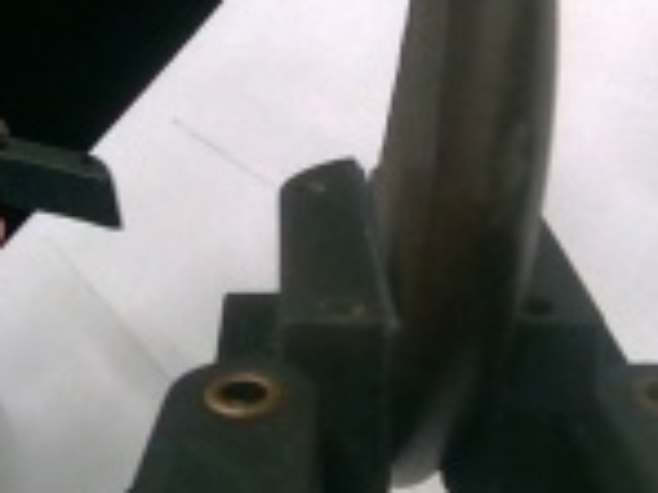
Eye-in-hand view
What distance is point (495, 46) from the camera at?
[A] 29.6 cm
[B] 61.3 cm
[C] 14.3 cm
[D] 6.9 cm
D
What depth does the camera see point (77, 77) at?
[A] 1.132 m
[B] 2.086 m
A
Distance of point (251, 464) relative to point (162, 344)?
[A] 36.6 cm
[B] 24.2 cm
A
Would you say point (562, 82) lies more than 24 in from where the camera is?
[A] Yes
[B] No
B
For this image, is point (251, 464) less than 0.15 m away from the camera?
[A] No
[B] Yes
B
